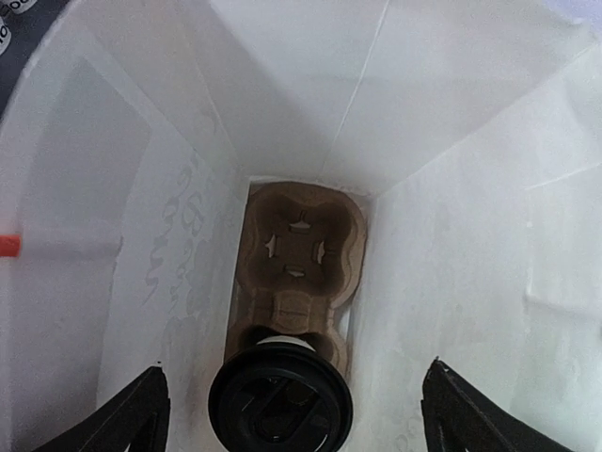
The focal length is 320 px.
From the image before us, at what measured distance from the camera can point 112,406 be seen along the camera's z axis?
66 millimetres

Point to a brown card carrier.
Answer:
[301,249]

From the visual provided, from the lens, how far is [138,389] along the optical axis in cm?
7.6

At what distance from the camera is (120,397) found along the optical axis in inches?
2.75

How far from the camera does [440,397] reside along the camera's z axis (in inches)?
3.18

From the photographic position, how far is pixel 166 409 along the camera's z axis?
0.295 ft

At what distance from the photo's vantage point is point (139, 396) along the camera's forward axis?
0.244ft

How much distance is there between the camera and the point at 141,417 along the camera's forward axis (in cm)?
7.3
